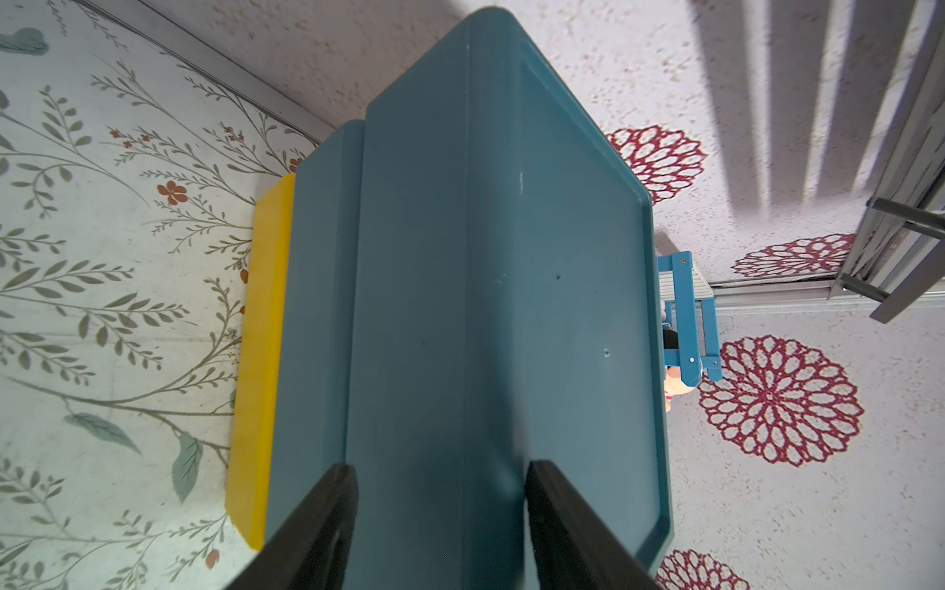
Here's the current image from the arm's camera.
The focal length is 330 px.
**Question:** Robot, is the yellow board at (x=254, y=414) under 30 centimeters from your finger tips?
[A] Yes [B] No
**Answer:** A

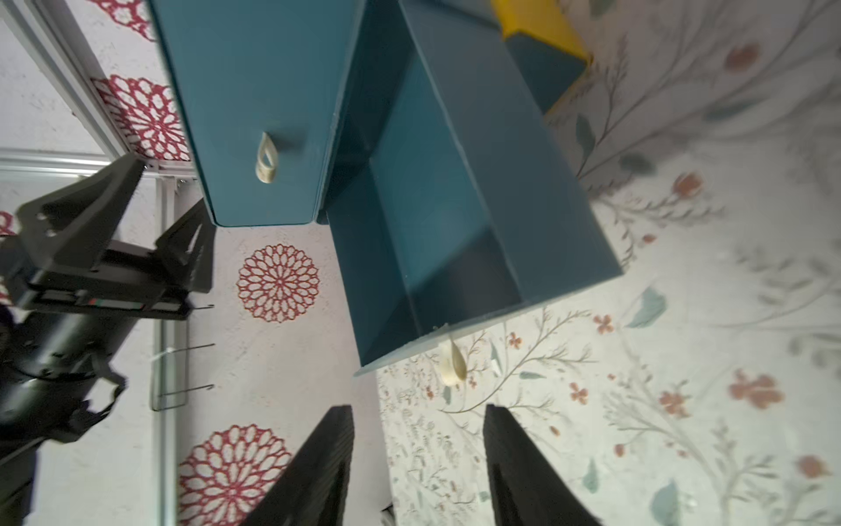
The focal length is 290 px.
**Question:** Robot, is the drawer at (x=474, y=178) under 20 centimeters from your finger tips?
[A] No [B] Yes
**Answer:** B

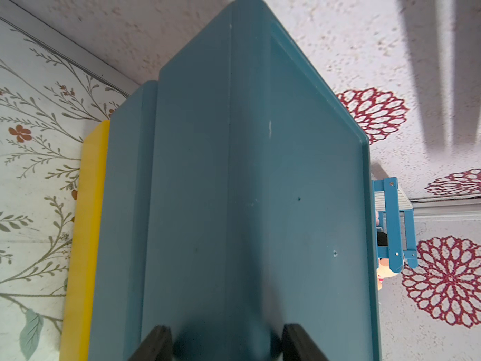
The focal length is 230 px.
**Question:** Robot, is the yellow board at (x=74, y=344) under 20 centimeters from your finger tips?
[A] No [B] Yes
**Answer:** B

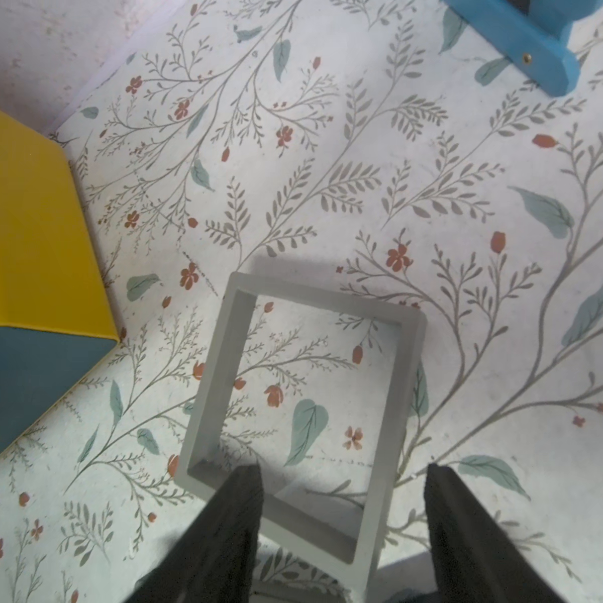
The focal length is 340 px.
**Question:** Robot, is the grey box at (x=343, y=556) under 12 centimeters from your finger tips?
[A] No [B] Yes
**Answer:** B

